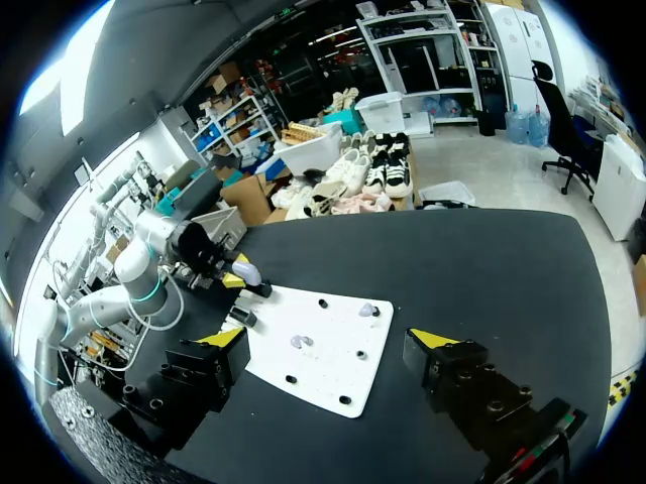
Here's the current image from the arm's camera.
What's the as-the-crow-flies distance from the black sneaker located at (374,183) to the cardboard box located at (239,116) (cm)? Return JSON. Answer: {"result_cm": 344.3}
